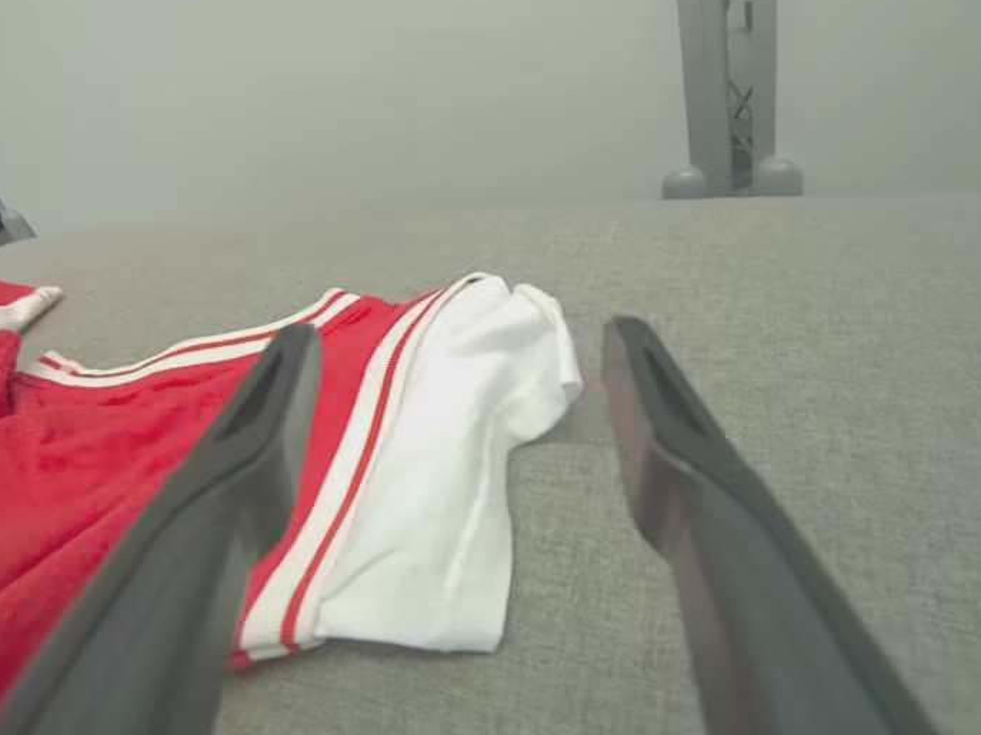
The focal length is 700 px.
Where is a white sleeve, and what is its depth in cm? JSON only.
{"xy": [416, 580], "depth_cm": 17.6}
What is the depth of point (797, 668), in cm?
6.0
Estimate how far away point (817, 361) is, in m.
0.229
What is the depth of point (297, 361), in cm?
9.6
